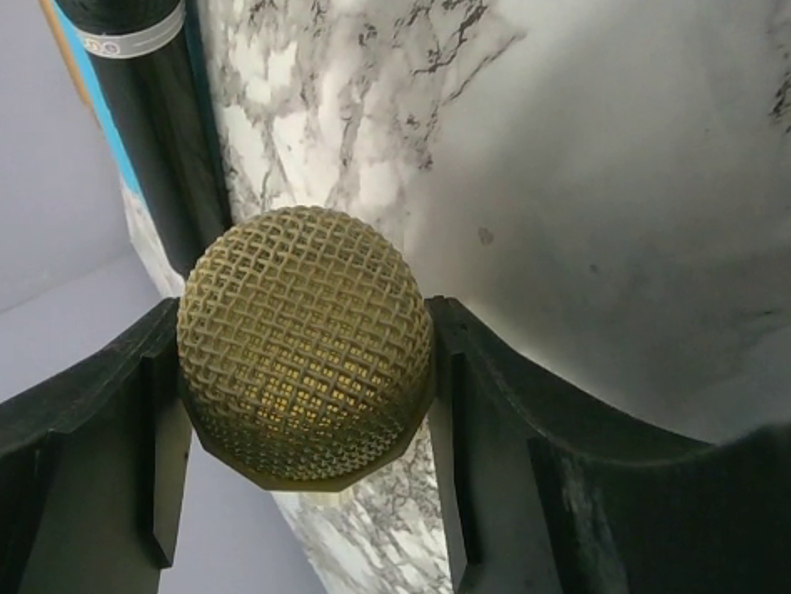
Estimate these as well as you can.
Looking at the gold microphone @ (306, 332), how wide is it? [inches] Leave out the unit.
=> 1.8
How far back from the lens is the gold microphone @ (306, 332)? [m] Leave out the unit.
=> 0.117
